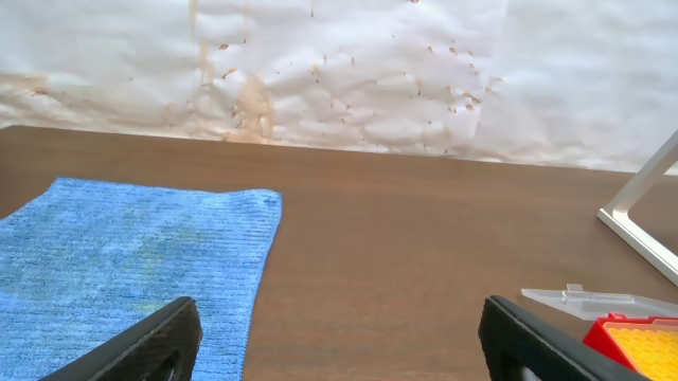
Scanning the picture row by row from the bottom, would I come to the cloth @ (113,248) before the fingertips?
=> no
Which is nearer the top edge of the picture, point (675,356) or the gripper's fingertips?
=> the gripper's fingertips
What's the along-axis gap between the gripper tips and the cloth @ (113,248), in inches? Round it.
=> 8 inches
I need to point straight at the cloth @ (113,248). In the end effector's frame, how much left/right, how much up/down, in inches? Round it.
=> left by 9 inches, down by 5 inches
